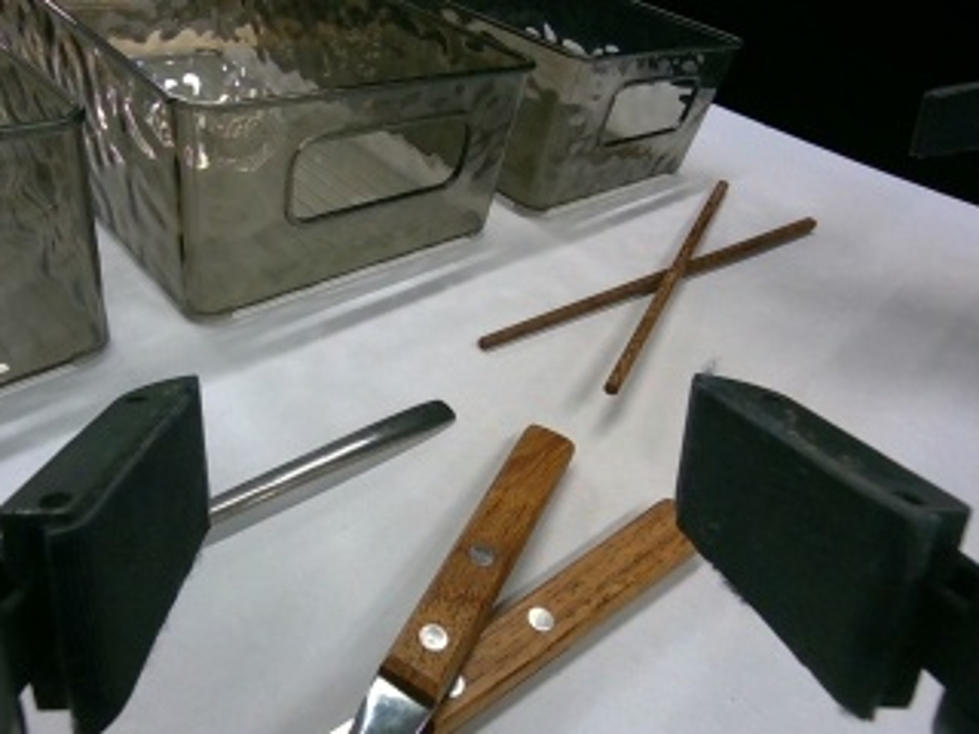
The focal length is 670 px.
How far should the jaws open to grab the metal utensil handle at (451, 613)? ~14mm
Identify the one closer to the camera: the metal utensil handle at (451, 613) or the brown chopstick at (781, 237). The metal utensil handle
